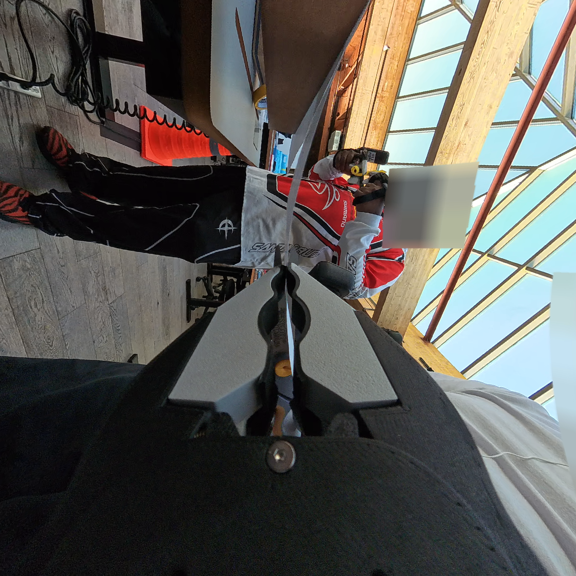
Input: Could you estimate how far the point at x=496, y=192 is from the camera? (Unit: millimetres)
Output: Roughly 3409 mm from the viewpoint.
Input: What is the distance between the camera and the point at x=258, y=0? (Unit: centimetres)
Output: Depth: 54.9 cm.
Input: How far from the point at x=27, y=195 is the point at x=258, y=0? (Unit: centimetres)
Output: That's roughly 89.7 cm.
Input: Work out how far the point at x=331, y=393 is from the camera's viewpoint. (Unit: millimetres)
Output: Maybe 66 mm.
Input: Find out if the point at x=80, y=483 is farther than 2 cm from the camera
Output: yep
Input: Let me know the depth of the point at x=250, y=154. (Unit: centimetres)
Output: Maybe 82.4 cm.
